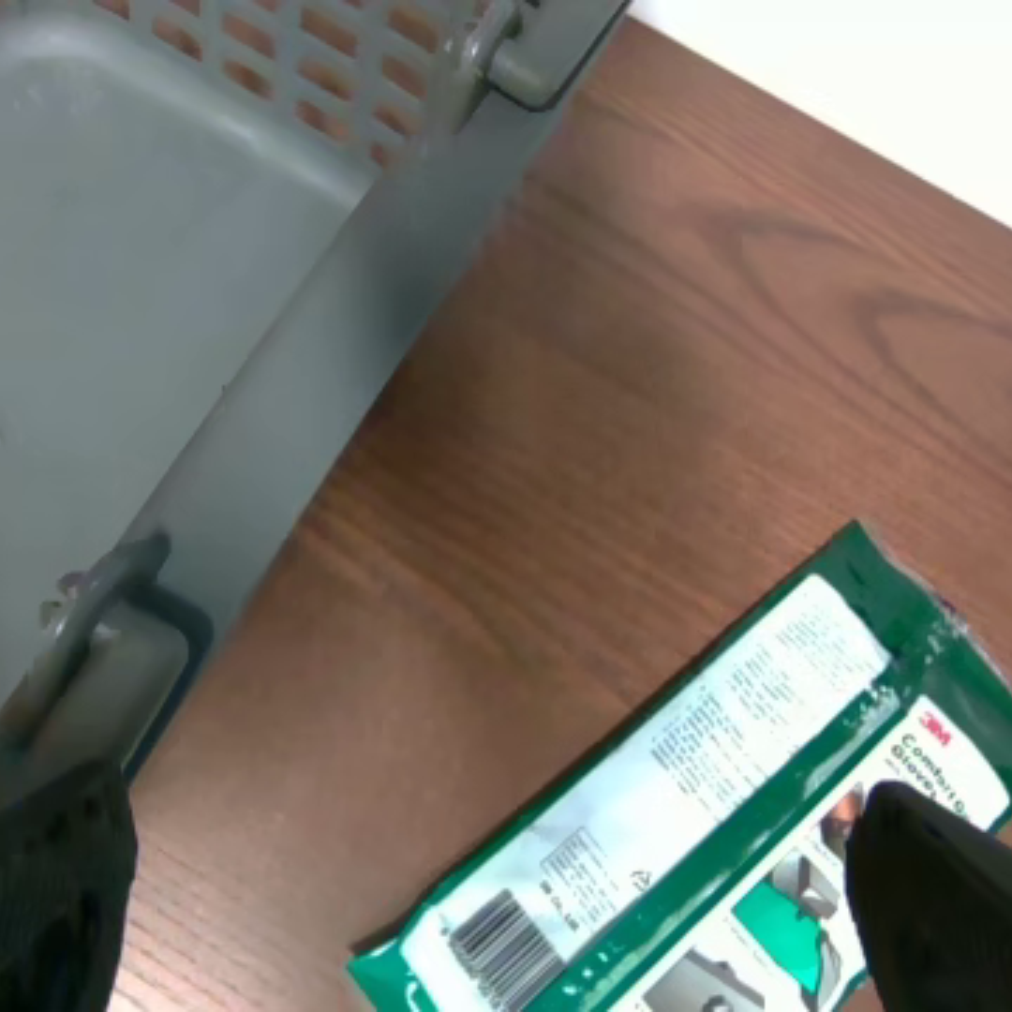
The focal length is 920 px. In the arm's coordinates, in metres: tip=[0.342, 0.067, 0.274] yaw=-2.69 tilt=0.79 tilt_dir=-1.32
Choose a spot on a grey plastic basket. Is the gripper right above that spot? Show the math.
Grey plastic basket: at (18, 254)
Going straight down, the gripper lands at: (332, 810)
Offset right in the picture: about -0.145 m
Offset up in the picture: about 0.221 m
Picture right, in the arm's axes = (cos(yaw), sin(yaw)) = (cos(-2.69), sin(-2.69)) = (-0.900, -0.436)
Picture up, in the arm's axes = (-sin(yaw), cos(yaw)) = (0.436, -0.900)
Move = offset right * picture right + offset up * picture up = -0.145 * (-0.900, -0.436) + 0.221 * (0.436, -0.900) = (0.227, -0.136) m
New position = tip + move = (0.342, 0.067) + (0.227, -0.136) = (0.569, -0.069) m
Length of the move = sqrt(0.227^2 + (-0.136)^2) = 0.265 m
Lined up (within 0.02 m)? 0.265 >= 0.02, so no
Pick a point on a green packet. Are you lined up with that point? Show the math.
Green packet: at (650, 898)
Going straight down, the gripper lands at: (332, 810)
Offset right in the picture: about 0.124 m
Offset up in the picture: about -0.032 m
Picture right, in the arm's axes = (cos(yaw), sin(yaw)) = (cos(-2.69), sin(-2.69)) = (-0.900, -0.436)
Picture up, in the arm's axes = (-sin(yaw), cos(yaw)) = (0.436, -0.900)
Move = offset right * picture right + offset up * picture up = 0.124 * (-0.900, -0.436) + (-0.032) * (0.436, -0.900) = (-0.126, -0.025) m
New position = tip + move = (0.342, 0.067) + (-0.126, -0.025) = (0.216, 0.042) m
Length of the move = sqrt((-0.126)^2 + (-0.025)^2) = 0.128 m
Lined up (within 0.02 m)? 0.128 >= 0.02, so no
